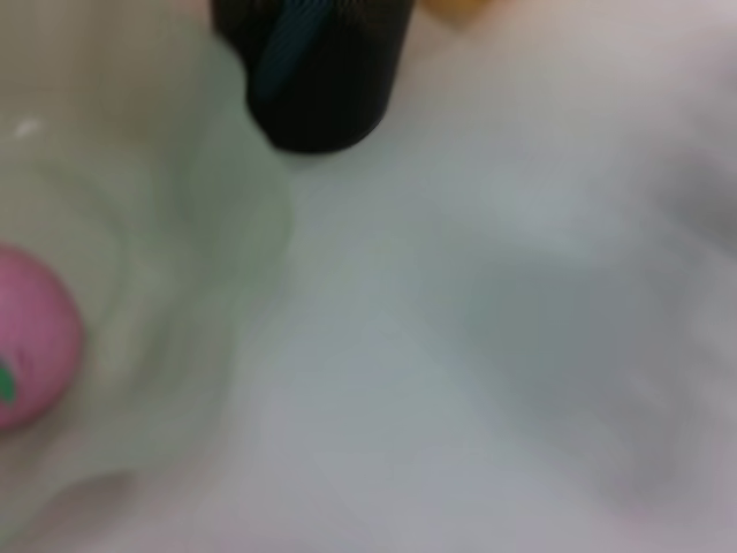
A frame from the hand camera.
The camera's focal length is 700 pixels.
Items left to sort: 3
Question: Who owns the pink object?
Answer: Can't tell from the photo.

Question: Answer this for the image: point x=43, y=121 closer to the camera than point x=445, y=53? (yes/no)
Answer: yes

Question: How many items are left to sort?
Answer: There are 3 items left to sort.

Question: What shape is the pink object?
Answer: The pink object looks round, like a ball.

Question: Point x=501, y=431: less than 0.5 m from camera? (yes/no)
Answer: yes

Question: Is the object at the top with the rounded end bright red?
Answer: No, it's black.

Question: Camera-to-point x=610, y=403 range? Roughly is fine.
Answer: ~0.29 m

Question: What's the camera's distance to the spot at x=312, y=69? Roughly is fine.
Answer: ~0.27 m

